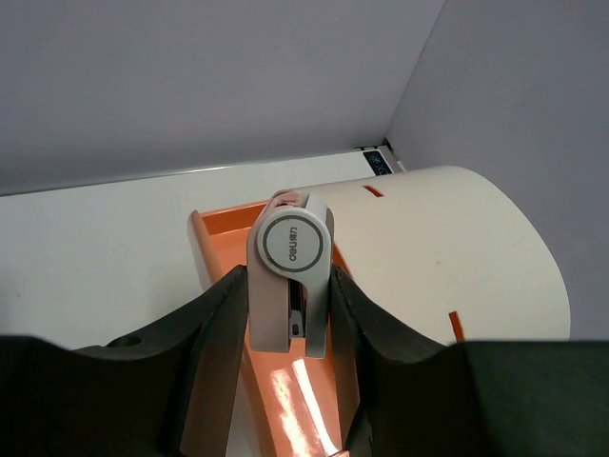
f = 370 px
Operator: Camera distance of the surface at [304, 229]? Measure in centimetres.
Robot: Roughly 12.2 cm.
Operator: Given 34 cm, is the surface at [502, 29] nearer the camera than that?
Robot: No.
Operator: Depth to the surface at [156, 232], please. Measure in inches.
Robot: Roughly 19.9 in.
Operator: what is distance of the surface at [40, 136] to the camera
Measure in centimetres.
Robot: Roughly 50.3 cm.
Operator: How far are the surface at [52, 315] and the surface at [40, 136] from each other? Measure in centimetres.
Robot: Roughly 25.3 cm.
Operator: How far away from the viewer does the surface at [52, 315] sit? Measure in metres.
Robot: Roughly 0.417 m.
